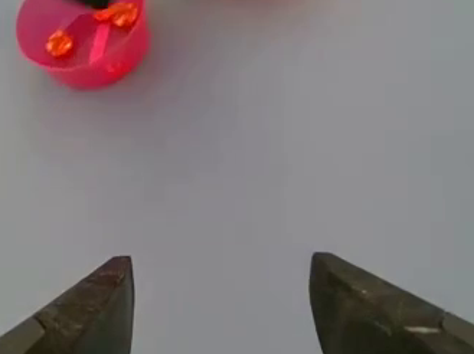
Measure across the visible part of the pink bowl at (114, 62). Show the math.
Actual size ≈ 11.4 cm
Edge pixels: (19, 44), (146, 23)
Apparent size = √((146 − 19)² + (44 − 23)²) = 129 px
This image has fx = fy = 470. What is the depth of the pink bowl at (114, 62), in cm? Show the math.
Depth = focal length × actual size ÷ apparent size = 470 × 11.4 ÷ 129 = 41.5 cm
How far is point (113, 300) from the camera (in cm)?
8.5
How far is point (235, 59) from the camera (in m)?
0.390
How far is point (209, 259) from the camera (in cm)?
33.6
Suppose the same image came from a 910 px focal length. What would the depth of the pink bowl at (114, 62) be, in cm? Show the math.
Depth = focal length × actual size ÷ apparent size = 910 × 11.4 ÷ 129 = 80.4 cm
